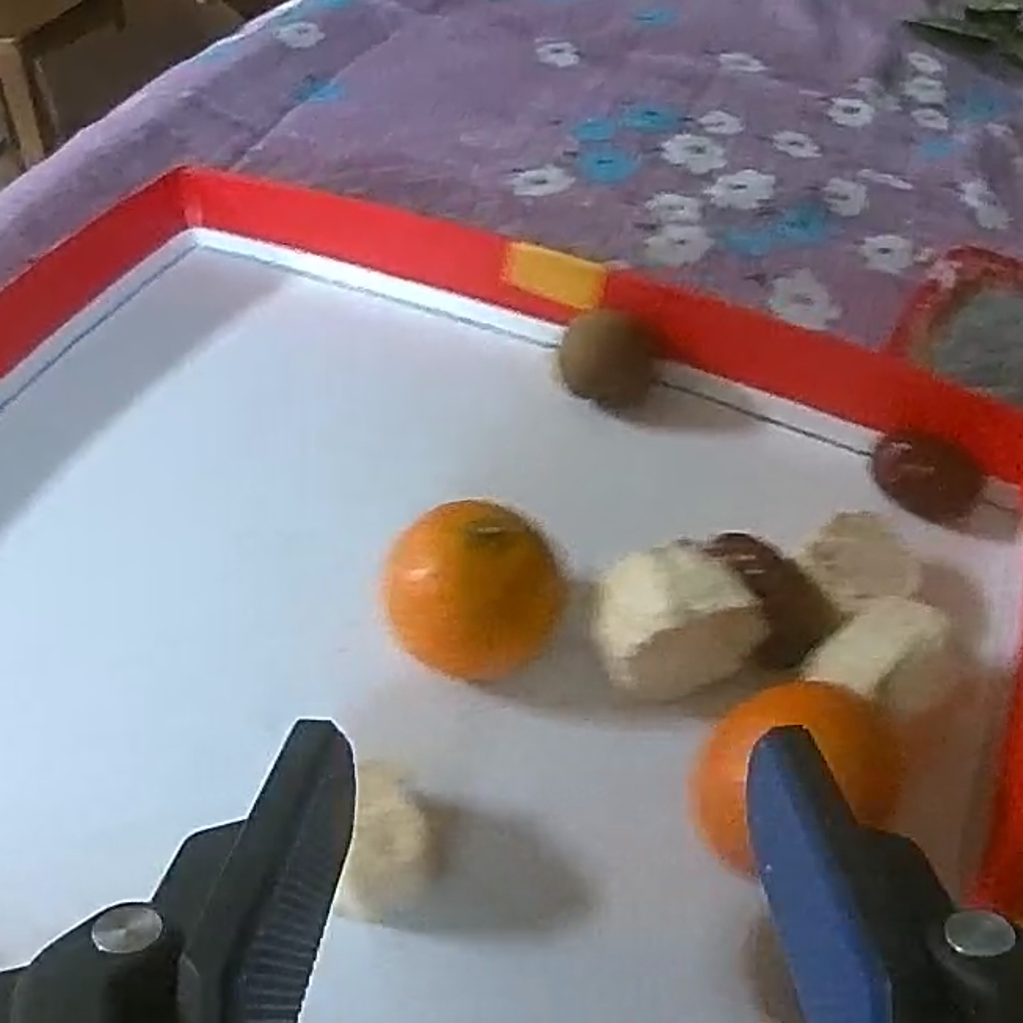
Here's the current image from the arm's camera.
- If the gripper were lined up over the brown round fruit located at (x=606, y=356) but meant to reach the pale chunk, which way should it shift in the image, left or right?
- Left.
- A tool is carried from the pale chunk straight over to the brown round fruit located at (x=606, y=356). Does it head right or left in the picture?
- Right.
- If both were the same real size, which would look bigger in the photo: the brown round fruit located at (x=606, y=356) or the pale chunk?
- The pale chunk.
